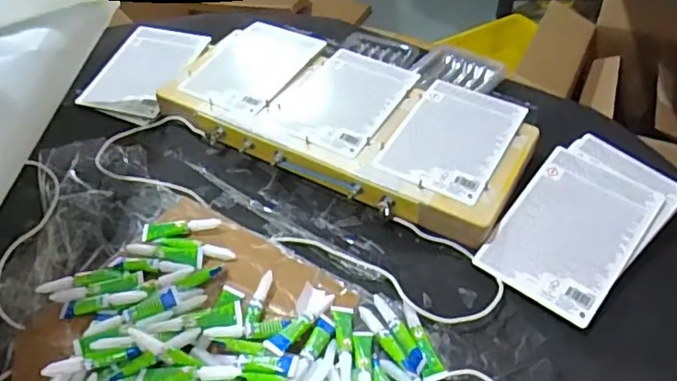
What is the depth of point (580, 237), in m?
0.562
